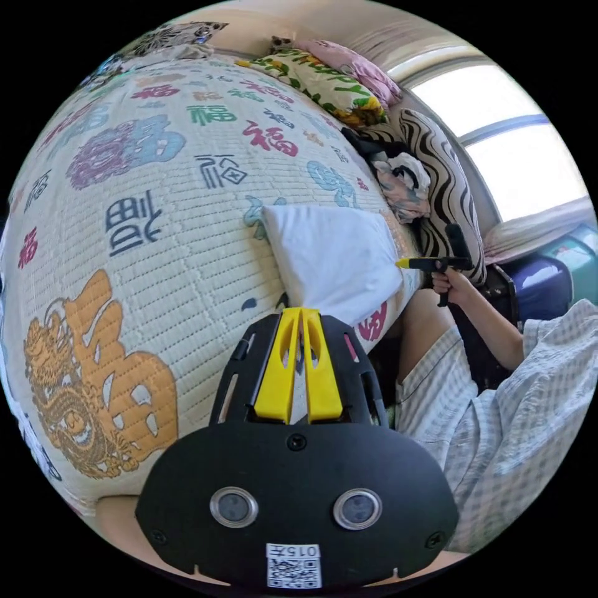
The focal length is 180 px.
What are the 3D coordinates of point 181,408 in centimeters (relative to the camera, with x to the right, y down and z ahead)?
(-12.3, 10.5, 13.4)

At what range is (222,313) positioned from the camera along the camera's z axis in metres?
0.184

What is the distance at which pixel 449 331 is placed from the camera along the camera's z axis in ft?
1.293

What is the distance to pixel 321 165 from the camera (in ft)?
1.193

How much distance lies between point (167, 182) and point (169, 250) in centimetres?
10.8

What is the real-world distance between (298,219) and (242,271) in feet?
0.400

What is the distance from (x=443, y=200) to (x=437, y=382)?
0.763 meters

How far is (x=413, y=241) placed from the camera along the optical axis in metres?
0.706

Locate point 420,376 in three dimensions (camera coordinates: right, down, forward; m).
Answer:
(0.294, 0.177, 0.354)

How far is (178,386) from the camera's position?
0.455ft

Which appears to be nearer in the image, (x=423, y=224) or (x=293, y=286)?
(x=293, y=286)

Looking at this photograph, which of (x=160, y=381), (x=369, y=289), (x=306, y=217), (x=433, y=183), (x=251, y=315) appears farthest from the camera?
(x=433, y=183)

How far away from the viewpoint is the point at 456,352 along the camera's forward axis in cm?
34.2

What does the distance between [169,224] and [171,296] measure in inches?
3.44

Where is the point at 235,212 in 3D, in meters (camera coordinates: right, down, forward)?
(-0.092, -0.127, 0.211)

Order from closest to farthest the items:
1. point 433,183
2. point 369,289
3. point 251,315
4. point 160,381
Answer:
point 160,381 → point 251,315 → point 369,289 → point 433,183

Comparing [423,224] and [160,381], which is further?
[423,224]

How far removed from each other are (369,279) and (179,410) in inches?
14.54

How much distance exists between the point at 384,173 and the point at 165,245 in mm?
866

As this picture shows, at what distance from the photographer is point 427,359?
0.372m

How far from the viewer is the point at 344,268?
29.8cm

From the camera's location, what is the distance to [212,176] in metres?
0.196

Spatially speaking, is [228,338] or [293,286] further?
[293,286]
